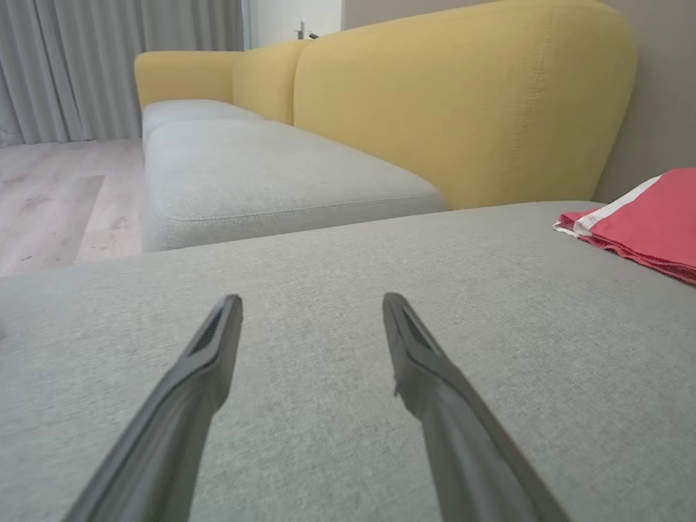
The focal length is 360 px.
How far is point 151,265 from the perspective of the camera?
0.947ft

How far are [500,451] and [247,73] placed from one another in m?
2.420

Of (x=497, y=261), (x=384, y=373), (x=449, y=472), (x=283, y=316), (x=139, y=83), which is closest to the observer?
(x=449, y=472)

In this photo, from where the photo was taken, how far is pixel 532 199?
0.732 meters

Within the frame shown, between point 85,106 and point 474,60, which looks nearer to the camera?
point 474,60

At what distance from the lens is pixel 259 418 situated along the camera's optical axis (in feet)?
0.515

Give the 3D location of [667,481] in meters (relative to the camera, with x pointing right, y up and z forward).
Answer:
(0.138, -0.095, 0.154)

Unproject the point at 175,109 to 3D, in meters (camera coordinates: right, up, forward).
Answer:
(-0.890, 0.786, 1.766)

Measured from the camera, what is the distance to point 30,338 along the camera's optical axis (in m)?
0.189

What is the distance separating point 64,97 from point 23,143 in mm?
522

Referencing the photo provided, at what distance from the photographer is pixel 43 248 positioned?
1106mm

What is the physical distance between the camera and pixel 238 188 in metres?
0.584

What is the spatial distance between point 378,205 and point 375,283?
39.1 centimetres

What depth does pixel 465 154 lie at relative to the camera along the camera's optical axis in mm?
751

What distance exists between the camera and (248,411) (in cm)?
15.9

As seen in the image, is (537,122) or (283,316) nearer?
(283,316)

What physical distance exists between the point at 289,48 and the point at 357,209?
1.287 meters

